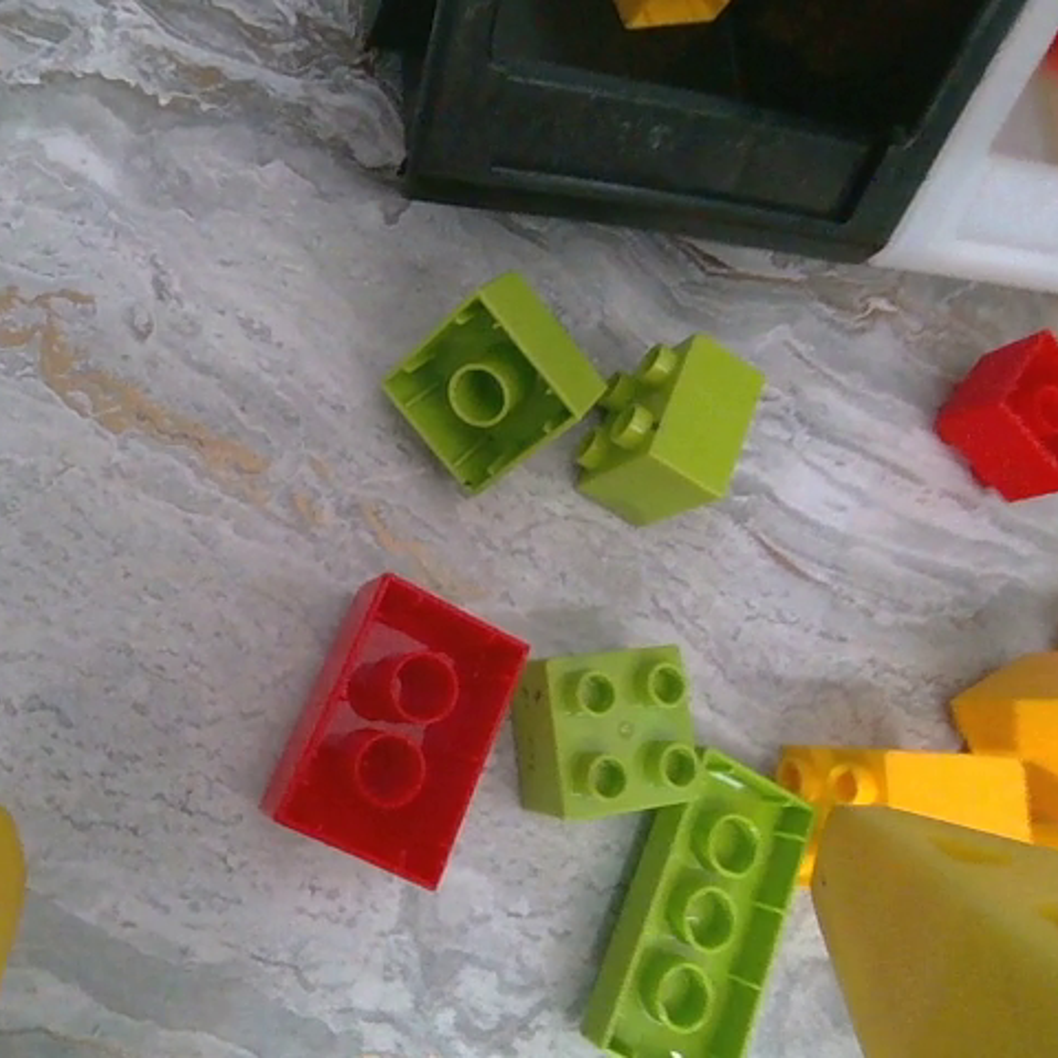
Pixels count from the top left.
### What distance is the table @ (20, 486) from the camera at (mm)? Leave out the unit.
165

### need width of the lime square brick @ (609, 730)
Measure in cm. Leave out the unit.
4

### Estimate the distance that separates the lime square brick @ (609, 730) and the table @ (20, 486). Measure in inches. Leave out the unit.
5

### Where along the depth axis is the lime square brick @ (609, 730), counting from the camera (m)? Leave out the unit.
0.17

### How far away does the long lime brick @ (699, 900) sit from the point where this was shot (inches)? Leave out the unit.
7

